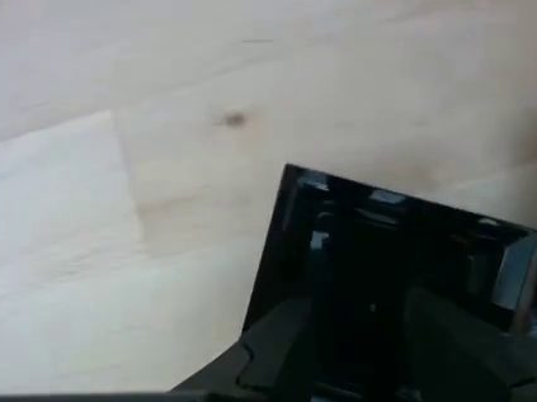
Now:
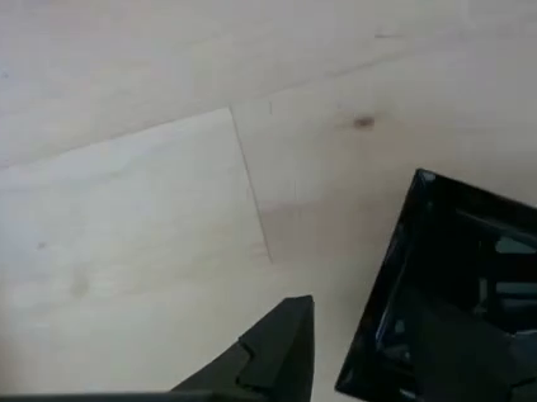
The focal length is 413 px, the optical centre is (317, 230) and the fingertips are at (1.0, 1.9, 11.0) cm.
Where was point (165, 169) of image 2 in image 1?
[49, 170]
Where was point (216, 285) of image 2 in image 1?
[100, 283]
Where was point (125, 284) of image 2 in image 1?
[10, 285]
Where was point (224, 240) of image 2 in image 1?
[105, 238]
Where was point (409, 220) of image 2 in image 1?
[284, 212]
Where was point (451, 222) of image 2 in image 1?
[327, 213]
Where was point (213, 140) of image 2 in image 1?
[94, 141]
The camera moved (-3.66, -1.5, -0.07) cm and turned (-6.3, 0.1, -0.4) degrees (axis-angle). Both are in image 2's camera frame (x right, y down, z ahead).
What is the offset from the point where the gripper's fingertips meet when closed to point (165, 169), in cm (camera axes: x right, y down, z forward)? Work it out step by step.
In image 1: (49, 170)
Lens distortion: small
With the camera's turn undone = (49, 170) rotated by (6.3, -0.1, 0.4) degrees = (42, 121)
Parallax in x = 42 − 165 = -123 px
Pixels from centre = 42 − 317 = -275 px
Depth = (focal length × move right − pixels from centre × move ahead) ÷ parallax = (413 × (-3.66) − (-275) × (-0.07)) ÷ (-123) = (-1511.58 − 19.25) ÷ (-123) = -1530.83 ÷ (-123) = 12.4 cm
Right of the camera = (x − centre x) × depth ÷ focal length = (165 − 317) × 12.4 ÷ 413 = -4.6 cm
Down from the camera = (y − centre y) × depth ÷ focal length = (169 − 230) × 12.4 ÷ 413 = -1.8 cm
Offset = (right, down, depth) − fingertips = (-4.6, -1.8, 12.4) − (1.0, 1.9, 11.0) = (-5.6, -3.7, 1.4) cm
Between the fingers? no
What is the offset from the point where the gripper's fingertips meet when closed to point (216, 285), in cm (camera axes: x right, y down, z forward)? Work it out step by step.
In image 1: (100, 283)
Lens distortion: small
With the camera's turn undone = (100, 283) rotated by (6.3, -0.1, 0.4) degrees = (101, 236)
Parallax in x = 101 − 216 = -115 px
Pixels from centre = 101 − 317 = -216 px
Depth = (focal length × move right − pixels from centre × move ahead) ÷ parallax = (413 × (-3.66) − (-216) × (-0.07)) ÷ (-115) = (-1511.58 − 15.12) ÷ (-115) = -1526.7 ÷ (-115) = 13.3 cm
Right of the camera = (x − centre x) × depth ÷ focal length = (216 − 317) × 13.3 ÷ 413 = -3.3 cm
Down from the camera = (y − centre y) × depth ÷ focal length = (285 − 230) × 13.3 ÷ 413 = 1.8 cm
Offset = (right, down, depth) − fingertips = (-3.3, 1.8, 13.3) − (1.0, 1.9, 11.0) = (-4.3, -0.1, 2.3) cm
Between the fingers? no
